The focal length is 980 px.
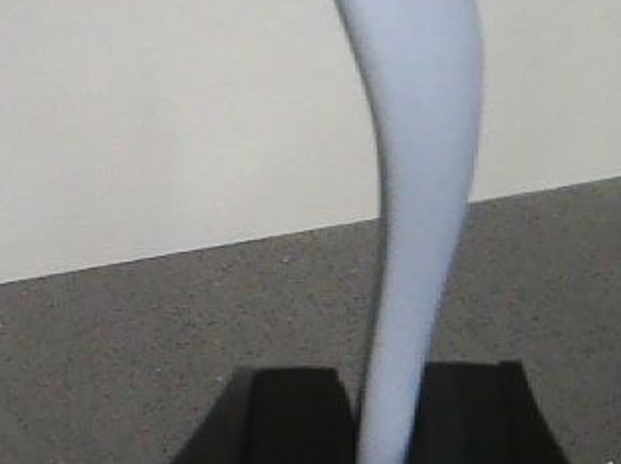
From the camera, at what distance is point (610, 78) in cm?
75.0

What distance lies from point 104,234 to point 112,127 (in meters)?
0.083

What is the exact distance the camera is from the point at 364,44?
88 millimetres

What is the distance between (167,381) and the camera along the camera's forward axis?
60.6 cm

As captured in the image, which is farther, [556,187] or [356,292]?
[556,187]

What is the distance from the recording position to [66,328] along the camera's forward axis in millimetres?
659

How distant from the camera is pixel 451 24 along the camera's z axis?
9.1 centimetres

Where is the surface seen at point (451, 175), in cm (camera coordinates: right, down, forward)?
(1.4, -0.5, 9.4)

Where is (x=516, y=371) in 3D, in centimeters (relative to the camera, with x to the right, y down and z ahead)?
(2.3, 1.6, 11.0)

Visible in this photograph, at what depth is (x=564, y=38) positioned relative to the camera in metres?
0.723

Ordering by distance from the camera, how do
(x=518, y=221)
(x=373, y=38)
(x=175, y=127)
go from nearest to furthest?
(x=373, y=38), (x=175, y=127), (x=518, y=221)

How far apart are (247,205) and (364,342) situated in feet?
0.517

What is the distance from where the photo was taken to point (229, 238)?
740 mm

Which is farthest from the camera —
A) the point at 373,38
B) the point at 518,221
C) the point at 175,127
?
the point at 518,221

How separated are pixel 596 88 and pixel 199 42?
0.312m

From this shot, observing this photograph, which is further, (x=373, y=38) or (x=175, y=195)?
(x=175, y=195)

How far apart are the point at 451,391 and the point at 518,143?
0.676 metres

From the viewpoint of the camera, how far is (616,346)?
609 mm

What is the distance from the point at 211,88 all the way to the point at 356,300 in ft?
0.580

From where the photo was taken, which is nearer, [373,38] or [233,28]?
[373,38]

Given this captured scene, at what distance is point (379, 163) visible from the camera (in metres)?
0.093

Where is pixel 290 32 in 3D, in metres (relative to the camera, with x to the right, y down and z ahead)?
(-0.013, -0.137, 0.672)
